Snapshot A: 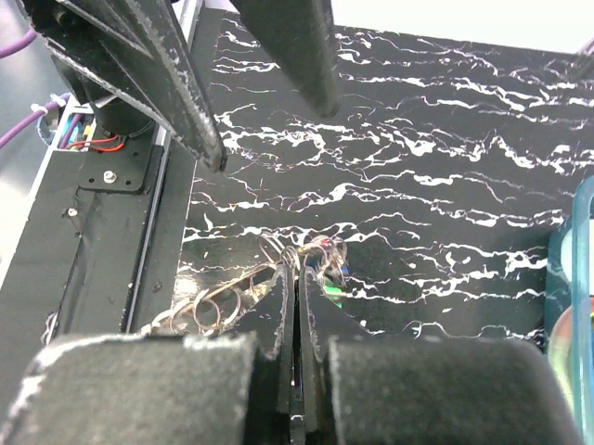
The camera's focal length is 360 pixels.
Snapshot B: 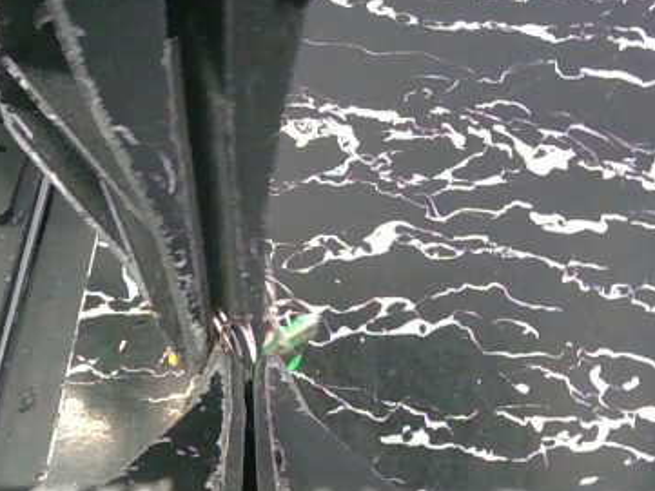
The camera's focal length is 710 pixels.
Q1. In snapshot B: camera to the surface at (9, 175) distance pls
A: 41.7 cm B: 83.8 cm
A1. A

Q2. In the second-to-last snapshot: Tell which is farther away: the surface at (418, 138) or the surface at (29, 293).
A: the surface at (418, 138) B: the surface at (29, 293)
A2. A

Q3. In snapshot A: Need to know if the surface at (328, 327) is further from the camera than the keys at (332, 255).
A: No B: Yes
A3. A

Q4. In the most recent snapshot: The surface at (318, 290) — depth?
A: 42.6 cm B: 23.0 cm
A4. A

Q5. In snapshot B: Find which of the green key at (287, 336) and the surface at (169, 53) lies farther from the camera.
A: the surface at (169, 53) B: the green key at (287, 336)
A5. B

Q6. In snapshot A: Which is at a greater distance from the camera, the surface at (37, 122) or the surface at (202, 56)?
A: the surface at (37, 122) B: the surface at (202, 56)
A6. B

